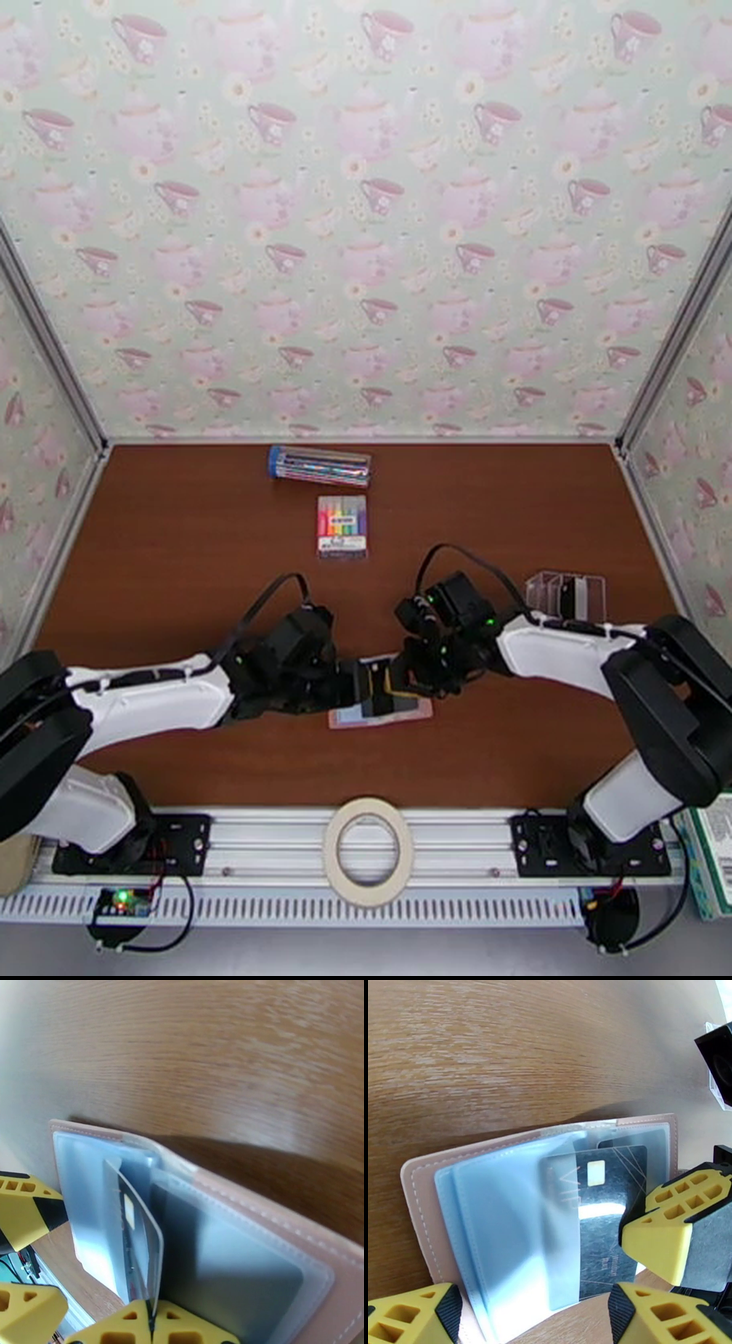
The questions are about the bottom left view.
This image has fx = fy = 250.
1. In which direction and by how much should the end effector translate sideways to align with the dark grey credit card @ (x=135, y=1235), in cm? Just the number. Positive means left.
+1.1
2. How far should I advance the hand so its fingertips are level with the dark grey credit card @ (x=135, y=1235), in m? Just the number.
0.011
